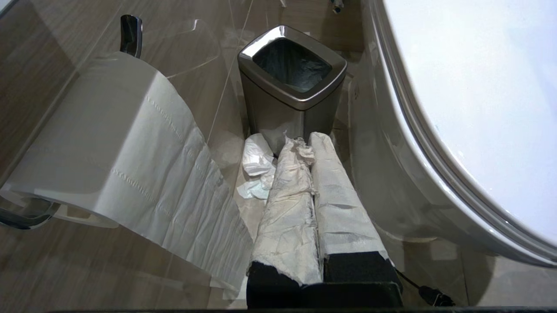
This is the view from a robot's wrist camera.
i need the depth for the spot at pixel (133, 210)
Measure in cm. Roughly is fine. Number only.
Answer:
18
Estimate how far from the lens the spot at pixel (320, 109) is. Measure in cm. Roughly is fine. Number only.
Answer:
63
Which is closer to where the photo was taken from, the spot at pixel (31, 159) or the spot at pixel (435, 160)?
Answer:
spot at pixel (31, 159)
